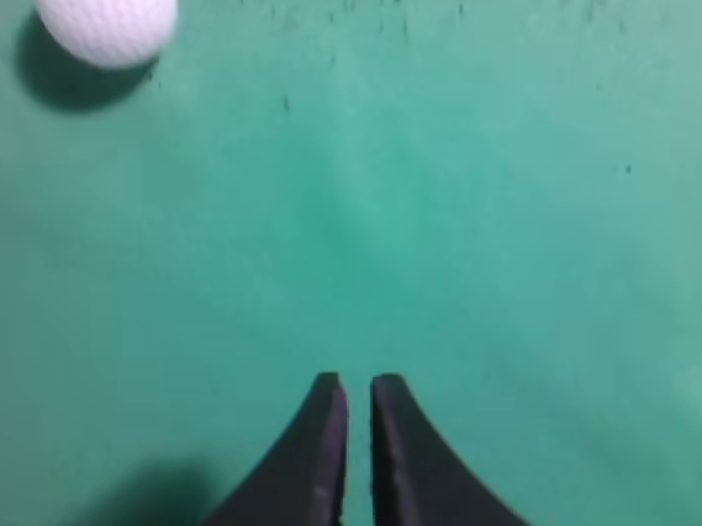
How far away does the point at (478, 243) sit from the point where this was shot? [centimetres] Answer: about 21.3 centimetres
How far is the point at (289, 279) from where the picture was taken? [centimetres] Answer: about 21.5 centimetres
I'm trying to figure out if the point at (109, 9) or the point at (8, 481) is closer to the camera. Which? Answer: the point at (109, 9)
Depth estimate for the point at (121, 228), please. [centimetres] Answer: about 21.3 centimetres
